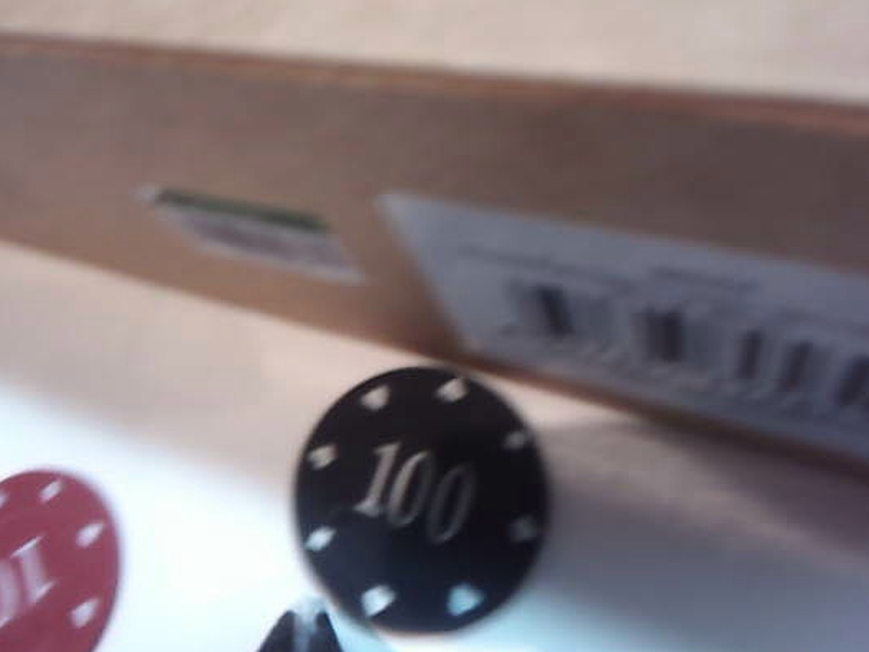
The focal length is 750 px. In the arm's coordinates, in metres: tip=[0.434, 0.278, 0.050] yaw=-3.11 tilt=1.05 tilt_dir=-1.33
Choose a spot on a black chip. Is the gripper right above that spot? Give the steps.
Black chip: at (422, 489)
Spot straight below the gripper: (339, 623)
Error right in the image ≈ 0.013 m
Error up in the image ≈ 0.018 m
Image right, in the arm's axes = (cos(yaw), sin(yaw)) = (cos(-3.11), sin(-3.11)) = (-1.000, -0.032)
Image up, in the arm's axes = (-sin(yaw), cos(yaw)) = (0.032, -1.000)
Move = error right × image right + error up × image up = 0.013 × (-1.000, -0.032) + 0.018 × (0.032, -1.000) = (-0.012, -0.018) m
New position = tip + move = (0.434, 0.278) + (-0.012, -0.018) = (0.422, 0.260) m
Length of the move = √((-0.012)² + (-0.018)²) = 0.022 m
Lined up (within 0.02 m)? 0.022 ≥ 0.02, so no
